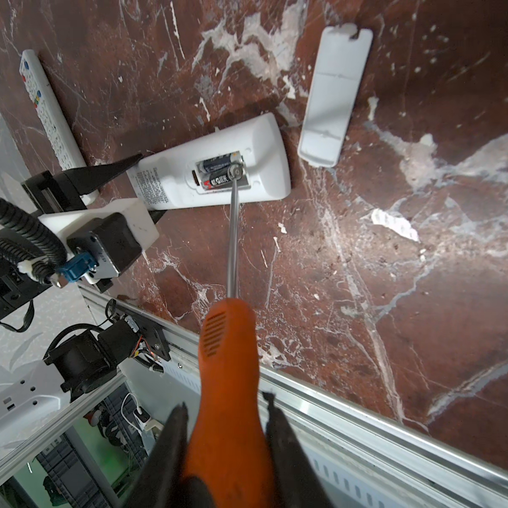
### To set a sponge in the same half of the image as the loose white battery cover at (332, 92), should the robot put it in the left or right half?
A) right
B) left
A

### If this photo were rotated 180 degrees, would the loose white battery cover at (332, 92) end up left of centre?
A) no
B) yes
B

